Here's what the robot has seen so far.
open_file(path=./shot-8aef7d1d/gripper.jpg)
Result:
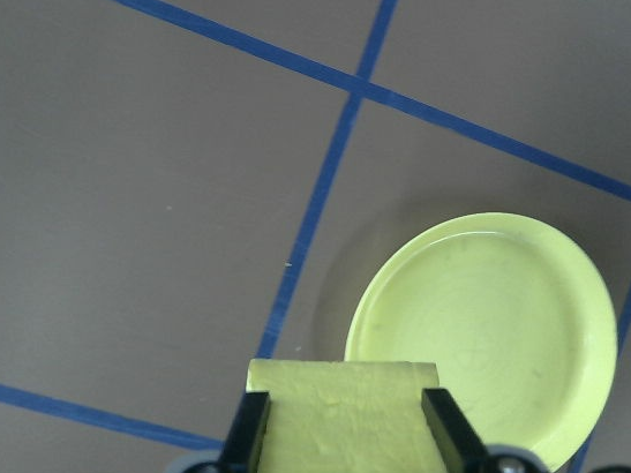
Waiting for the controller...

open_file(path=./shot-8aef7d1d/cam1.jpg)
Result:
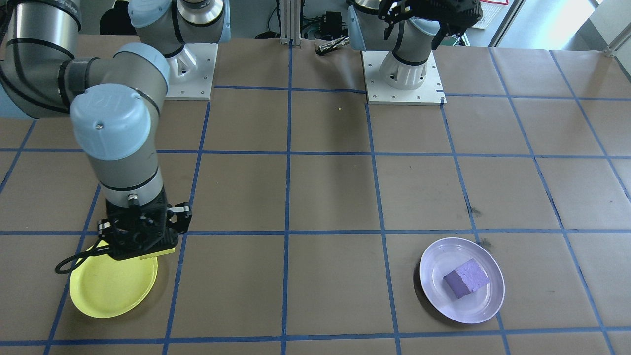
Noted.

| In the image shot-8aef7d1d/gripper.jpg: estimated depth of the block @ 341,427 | 14 cm |
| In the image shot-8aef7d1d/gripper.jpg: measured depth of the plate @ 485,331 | 36 cm |
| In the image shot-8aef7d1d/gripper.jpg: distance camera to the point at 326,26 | 32 cm |
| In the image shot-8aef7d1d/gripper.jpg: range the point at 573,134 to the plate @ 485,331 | 15 cm |
